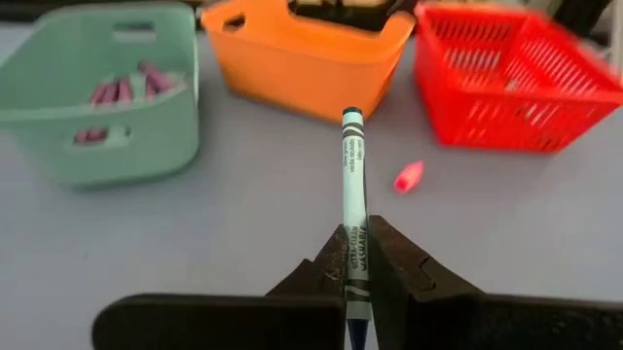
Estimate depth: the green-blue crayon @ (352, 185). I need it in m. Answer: 0.112 m
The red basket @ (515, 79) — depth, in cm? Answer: 29.3 cm
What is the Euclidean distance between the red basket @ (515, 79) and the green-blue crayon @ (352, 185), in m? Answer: 0.270 m
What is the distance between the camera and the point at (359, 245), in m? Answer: 0.088 m
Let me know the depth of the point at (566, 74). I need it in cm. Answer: 23.9 cm
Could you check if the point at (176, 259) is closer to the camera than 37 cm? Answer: Yes
